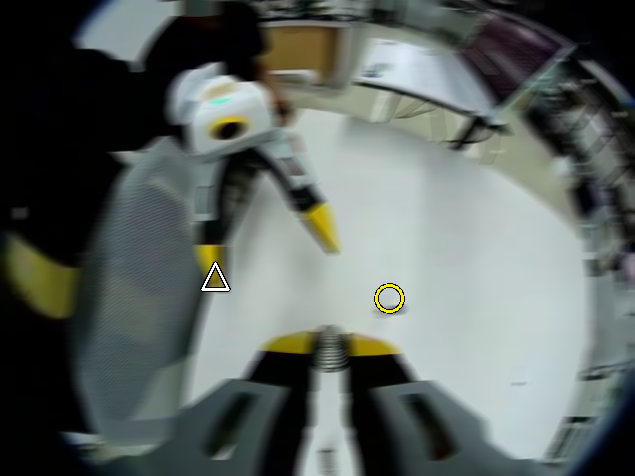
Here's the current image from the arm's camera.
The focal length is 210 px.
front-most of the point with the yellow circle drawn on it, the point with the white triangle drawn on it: The point with the white triangle drawn on it.
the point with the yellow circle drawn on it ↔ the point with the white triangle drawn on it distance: 21.3 cm.
